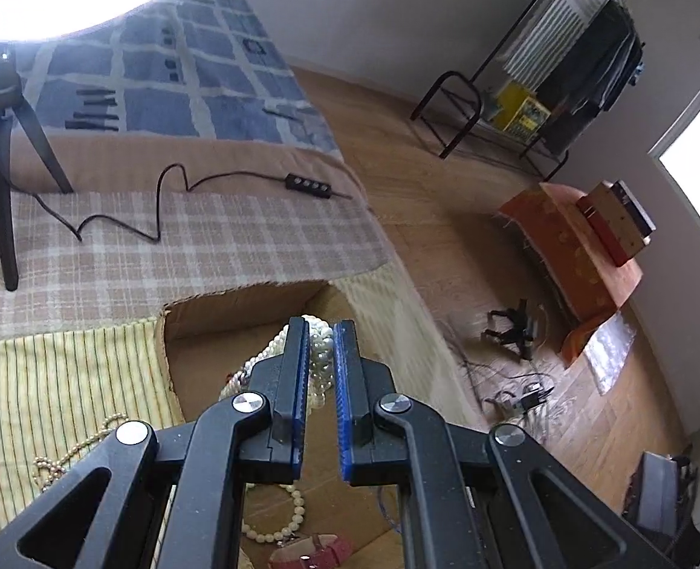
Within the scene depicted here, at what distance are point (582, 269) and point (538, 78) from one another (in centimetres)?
112.1

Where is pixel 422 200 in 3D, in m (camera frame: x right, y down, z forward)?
(0.283, -0.317, 1.388)

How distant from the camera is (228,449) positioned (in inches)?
2.52

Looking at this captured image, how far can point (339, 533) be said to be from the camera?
10.95 inches

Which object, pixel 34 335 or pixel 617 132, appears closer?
pixel 34 335

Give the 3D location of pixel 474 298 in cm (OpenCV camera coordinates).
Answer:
(42.1, 5.4, 121.1)

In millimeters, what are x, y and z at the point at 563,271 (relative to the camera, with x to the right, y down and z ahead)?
(930, -30, 1432)

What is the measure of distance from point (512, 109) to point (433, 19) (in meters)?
0.67

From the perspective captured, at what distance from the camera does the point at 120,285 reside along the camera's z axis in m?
0.30

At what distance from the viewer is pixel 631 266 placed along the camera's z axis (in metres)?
1.72

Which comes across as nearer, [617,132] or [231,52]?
[231,52]

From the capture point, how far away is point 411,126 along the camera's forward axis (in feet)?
5.88

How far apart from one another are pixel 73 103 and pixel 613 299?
69.46 inches

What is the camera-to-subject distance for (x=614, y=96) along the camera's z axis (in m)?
1.70

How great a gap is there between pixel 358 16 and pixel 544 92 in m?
1.37

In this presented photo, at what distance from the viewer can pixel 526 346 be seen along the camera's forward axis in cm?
112.4

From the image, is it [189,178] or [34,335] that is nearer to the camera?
[34,335]

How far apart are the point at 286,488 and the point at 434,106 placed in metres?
2.19

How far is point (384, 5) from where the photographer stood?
1.38 metres

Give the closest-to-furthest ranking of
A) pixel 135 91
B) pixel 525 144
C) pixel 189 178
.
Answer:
1. pixel 189 178
2. pixel 135 91
3. pixel 525 144

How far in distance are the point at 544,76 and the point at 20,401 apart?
93.08 inches

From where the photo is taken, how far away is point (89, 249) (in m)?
0.29

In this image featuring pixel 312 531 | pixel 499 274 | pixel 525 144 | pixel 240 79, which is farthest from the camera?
pixel 525 144
